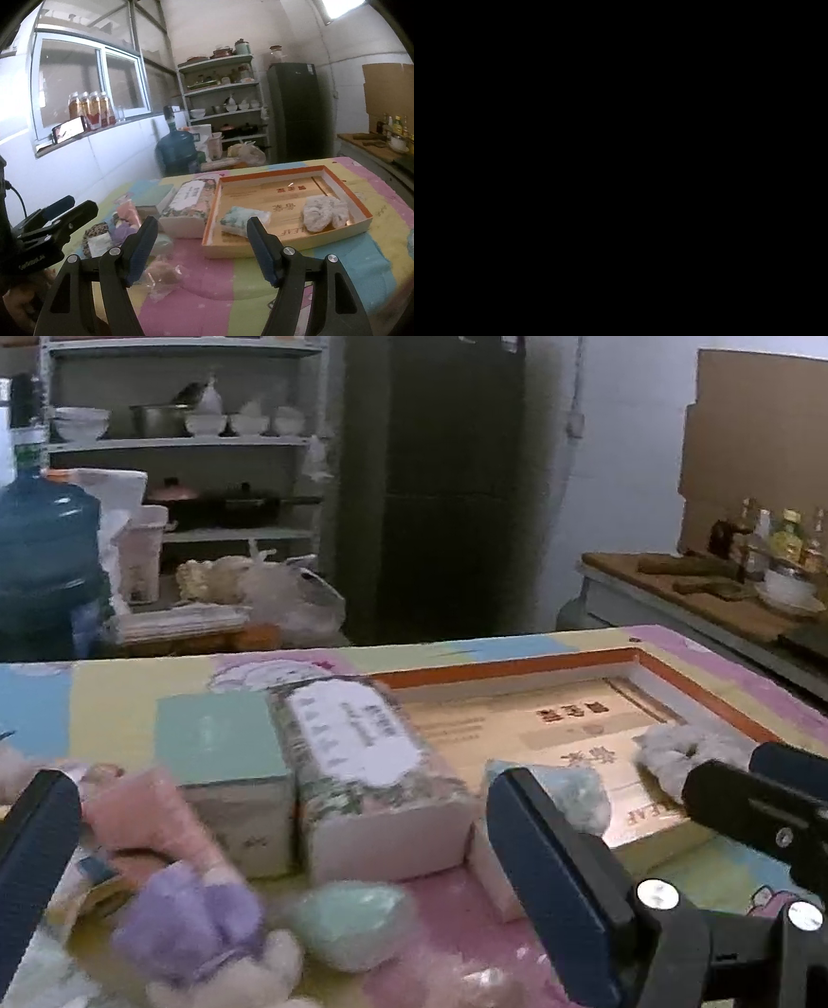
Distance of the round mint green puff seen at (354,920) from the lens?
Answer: 21.9 centimeters
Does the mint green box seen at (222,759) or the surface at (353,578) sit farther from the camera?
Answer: the surface at (353,578)
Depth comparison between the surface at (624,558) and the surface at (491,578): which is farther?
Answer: the surface at (491,578)
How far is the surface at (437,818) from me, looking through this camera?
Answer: 28.0 centimeters
